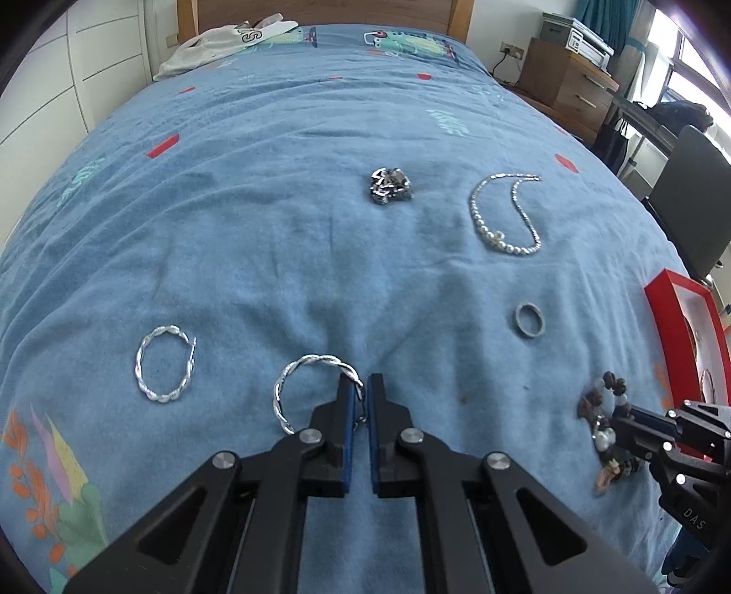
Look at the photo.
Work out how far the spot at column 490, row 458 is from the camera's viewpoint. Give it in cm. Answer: 6.5
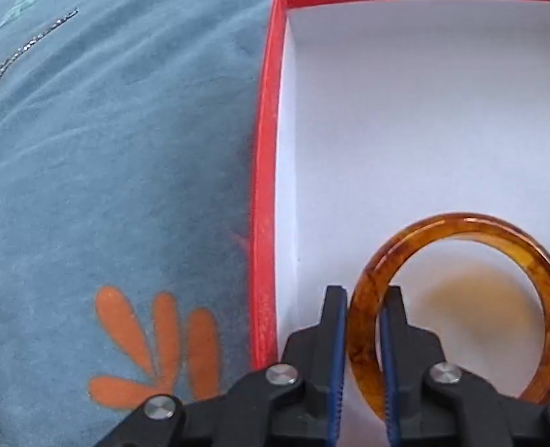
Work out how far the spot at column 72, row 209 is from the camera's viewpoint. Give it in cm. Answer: 15.9
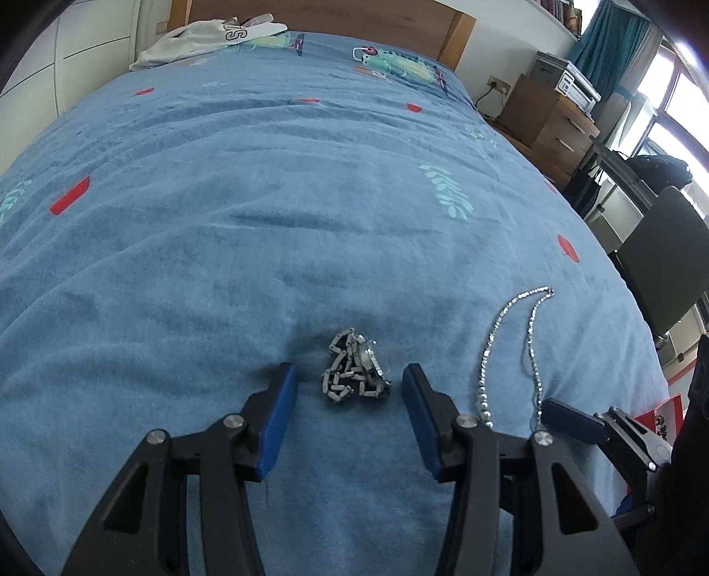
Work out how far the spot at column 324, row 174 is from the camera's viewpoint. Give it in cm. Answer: 19.4
